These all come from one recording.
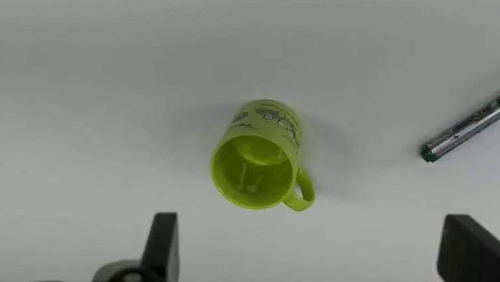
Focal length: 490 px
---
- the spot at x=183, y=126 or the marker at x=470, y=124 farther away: the spot at x=183, y=126
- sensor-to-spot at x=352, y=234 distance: 61.7 cm
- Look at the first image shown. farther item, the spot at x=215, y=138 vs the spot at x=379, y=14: the spot at x=215, y=138
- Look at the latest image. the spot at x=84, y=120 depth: 60.8 cm
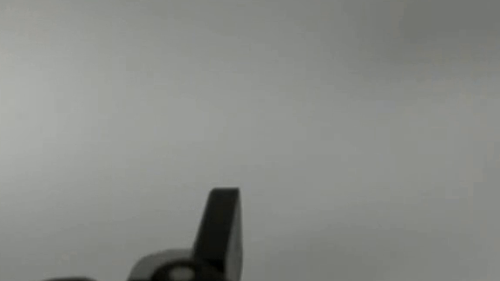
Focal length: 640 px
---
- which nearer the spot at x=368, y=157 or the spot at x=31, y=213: the spot at x=368, y=157
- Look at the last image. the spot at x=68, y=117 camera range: 32.4 cm
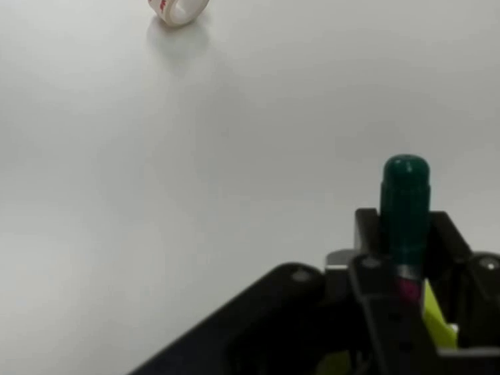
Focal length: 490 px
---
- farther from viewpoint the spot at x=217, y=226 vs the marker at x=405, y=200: the spot at x=217, y=226
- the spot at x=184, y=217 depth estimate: 30.5 cm
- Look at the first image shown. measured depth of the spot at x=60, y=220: 68.9 cm
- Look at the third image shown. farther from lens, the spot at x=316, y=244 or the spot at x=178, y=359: the spot at x=316, y=244
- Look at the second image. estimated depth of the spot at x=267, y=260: 34.5 cm
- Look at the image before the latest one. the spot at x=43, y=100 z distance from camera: 32.1 cm
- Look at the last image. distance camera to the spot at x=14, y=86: 31.7 cm
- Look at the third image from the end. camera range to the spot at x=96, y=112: 60.0 cm
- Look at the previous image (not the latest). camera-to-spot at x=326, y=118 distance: 30.0 cm
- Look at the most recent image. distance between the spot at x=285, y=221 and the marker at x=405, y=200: 17.4 cm
